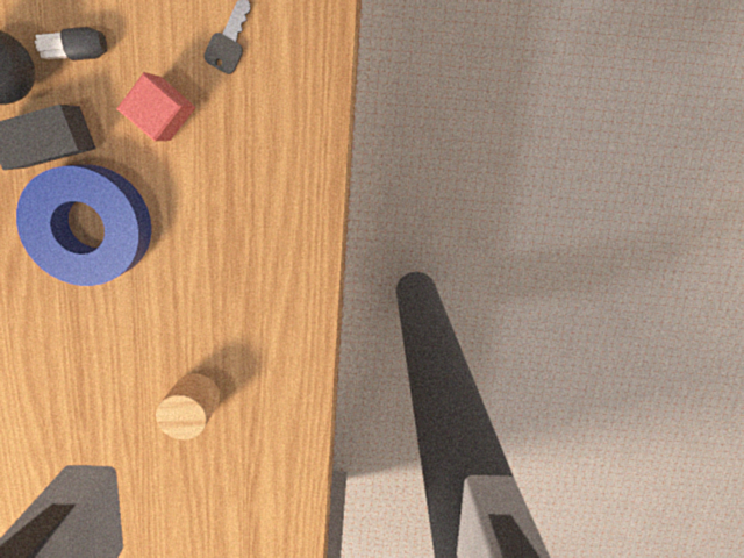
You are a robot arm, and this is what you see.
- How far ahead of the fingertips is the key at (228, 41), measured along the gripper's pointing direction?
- 0.233 metres
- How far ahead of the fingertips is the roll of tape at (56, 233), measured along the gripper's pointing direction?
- 0.226 metres
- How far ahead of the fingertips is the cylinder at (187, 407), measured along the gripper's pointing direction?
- 0.211 metres
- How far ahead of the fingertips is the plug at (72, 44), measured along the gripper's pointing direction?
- 0.225 metres
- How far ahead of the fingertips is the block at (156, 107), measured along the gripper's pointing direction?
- 0.213 metres
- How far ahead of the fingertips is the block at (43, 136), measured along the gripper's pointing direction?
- 0.220 metres
